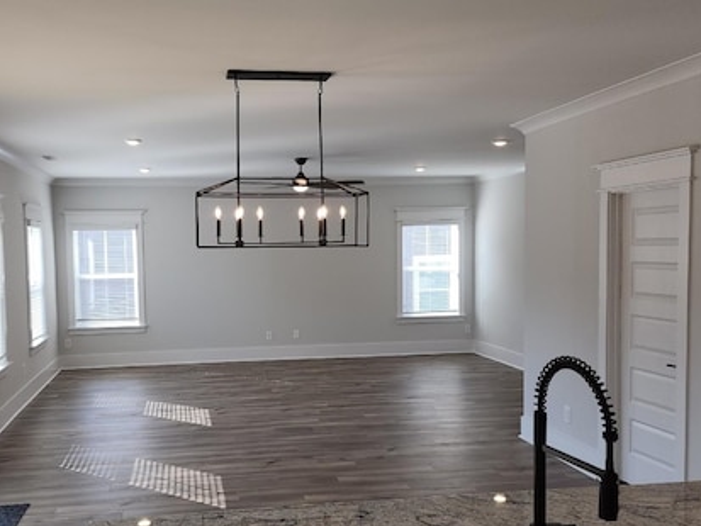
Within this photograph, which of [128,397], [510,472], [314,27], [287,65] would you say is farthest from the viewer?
[128,397]

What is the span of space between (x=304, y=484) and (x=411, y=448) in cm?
120

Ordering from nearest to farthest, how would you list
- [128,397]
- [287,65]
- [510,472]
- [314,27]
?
[314,27] < [287,65] < [510,472] < [128,397]

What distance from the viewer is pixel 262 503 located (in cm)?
438

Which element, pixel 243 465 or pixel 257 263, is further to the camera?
pixel 257 263

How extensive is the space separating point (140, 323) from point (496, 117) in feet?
19.6

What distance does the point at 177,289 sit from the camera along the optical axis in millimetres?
9548

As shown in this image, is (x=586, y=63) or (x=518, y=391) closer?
(x=586, y=63)

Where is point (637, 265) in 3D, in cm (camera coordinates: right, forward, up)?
(186, 473, -2)

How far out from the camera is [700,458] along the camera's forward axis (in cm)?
403

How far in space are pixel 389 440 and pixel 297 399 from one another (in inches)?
68.9

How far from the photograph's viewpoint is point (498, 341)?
9.82m

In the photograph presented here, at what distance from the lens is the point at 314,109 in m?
4.85

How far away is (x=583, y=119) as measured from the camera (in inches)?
201

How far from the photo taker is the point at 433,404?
23.4 feet

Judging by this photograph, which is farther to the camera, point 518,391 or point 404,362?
point 404,362

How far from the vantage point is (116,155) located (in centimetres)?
693

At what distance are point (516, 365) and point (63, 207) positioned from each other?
6420mm

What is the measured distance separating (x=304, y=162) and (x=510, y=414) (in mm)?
3248

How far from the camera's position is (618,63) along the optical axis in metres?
3.98

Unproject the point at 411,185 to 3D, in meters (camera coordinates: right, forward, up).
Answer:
(0.87, 10.26, 1.11)

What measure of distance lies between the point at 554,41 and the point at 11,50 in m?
2.59

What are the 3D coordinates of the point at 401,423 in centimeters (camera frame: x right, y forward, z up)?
(46, 640, -148)
